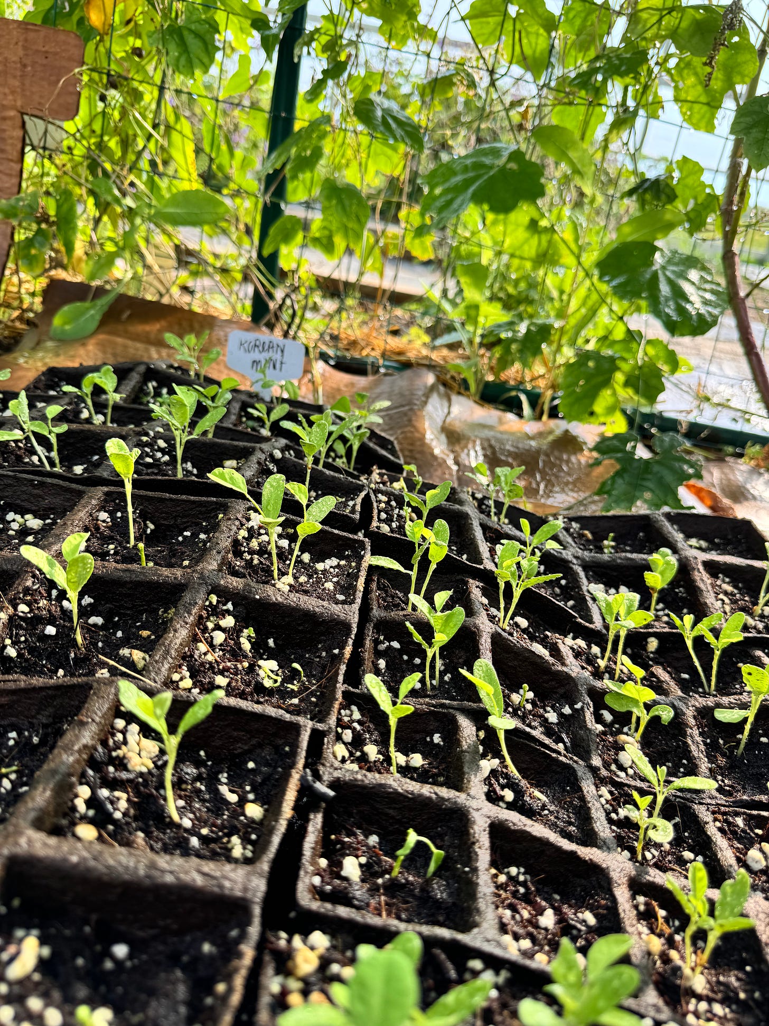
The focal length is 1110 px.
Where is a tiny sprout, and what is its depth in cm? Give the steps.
Pixel: (159, 724)
Endpoints: (157, 695), (179, 821)
Span in the image = sqrt((179 - 157)^2 + (821 - 695)^2) = 128 px
Physical span: about 2.9 cm
Distance = focal length * physical span / span in the image = 1110 * 2.9 / 128 = 25.1 cm
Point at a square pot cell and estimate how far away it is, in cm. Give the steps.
Pixel: (203, 785)
Endpoints: (69, 803), (299, 766)
Span in the image = sqrt((299 - 69)^2 + (803 - 766)^2) = 233 px
Physical span: about 5.6 cm
Distance = focal length * physical span / span in the image = 1110 * 5.6 / 233 = 26.7 cm
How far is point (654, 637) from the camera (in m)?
0.37
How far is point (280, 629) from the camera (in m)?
0.32
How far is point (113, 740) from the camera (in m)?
0.27
